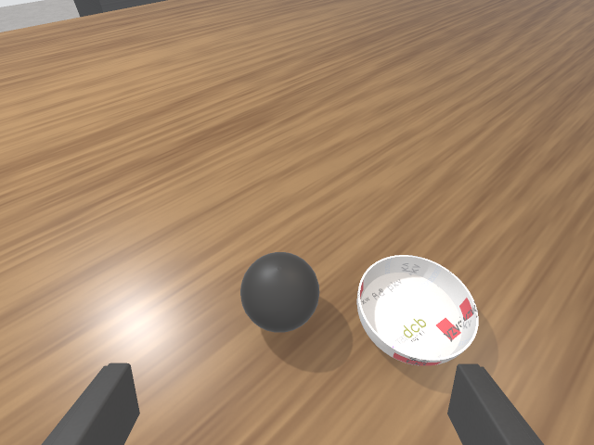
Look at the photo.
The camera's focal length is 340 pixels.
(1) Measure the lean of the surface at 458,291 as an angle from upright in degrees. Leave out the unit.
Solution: 7
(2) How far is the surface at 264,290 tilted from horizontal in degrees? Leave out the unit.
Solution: 36
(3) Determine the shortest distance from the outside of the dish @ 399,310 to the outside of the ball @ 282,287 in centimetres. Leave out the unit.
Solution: 2.2
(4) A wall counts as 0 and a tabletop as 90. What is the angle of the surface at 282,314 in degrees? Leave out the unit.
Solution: 26
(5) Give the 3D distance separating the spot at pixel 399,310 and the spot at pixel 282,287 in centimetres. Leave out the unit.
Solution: 7.7
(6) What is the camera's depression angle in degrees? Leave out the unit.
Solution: 47
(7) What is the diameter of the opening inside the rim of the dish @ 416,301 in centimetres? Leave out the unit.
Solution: 6.2
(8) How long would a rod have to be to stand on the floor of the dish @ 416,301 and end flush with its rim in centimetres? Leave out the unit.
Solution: 1.4
